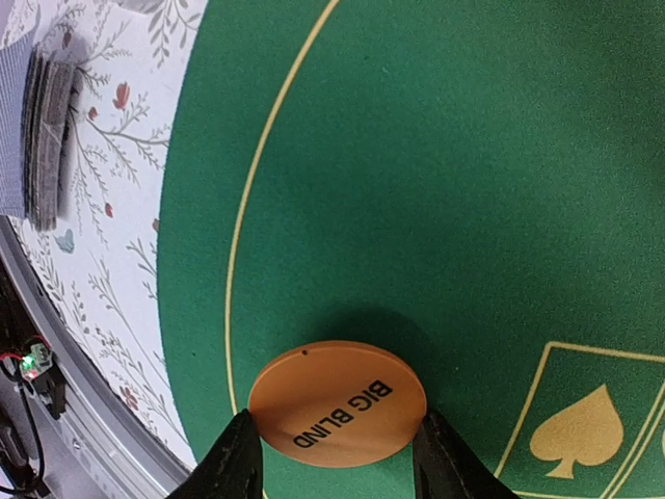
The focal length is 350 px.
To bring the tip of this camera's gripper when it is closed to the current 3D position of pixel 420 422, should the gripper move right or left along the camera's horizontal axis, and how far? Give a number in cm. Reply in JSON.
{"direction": "right", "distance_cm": 2.2}

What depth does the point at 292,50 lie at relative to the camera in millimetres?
86

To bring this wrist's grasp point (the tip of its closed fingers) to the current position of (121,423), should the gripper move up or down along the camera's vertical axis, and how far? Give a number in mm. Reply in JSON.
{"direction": "down", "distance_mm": 61}

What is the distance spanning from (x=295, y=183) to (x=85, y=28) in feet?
0.503

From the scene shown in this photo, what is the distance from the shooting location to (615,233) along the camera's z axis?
6.5 centimetres

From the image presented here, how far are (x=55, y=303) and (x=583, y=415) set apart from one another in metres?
0.265

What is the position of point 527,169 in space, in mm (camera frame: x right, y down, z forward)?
(44, -18, 71)

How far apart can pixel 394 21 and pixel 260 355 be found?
0.344ft

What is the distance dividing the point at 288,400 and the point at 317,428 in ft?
0.042

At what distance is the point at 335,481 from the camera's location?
110 millimetres

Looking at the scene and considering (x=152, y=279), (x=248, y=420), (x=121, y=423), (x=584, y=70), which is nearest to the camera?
(x=584, y=70)

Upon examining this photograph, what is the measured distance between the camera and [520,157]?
7.1cm

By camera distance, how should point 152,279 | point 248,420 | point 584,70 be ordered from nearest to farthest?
1. point 584,70
2. point 248,420
3. point 152,279

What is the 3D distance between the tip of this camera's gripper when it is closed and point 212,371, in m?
0.054

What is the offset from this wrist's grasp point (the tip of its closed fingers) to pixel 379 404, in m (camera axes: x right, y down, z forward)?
(0.010, -0.012, -0.009)

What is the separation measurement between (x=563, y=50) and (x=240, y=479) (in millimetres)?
118

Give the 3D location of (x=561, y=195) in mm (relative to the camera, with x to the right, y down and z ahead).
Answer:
(52, -12, 69)

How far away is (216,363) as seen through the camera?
0.119 meters

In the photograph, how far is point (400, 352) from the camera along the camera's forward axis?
0.091 meters

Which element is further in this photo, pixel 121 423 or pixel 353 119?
pixel 121 423

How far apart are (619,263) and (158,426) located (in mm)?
200

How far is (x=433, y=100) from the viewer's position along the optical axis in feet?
0.250

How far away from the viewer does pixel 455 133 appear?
2.99 inches

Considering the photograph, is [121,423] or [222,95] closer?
[222,95]

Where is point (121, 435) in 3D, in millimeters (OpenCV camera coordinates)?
(-137, 121, 178)

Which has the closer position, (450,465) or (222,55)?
(450,465)

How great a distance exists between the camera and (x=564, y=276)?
0.072 metres
